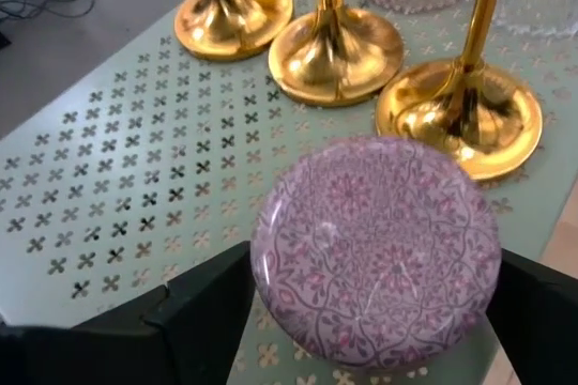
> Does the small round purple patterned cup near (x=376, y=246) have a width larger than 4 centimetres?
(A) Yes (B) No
(A)
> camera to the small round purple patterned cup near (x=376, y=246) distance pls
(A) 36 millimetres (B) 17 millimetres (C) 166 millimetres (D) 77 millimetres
(D)
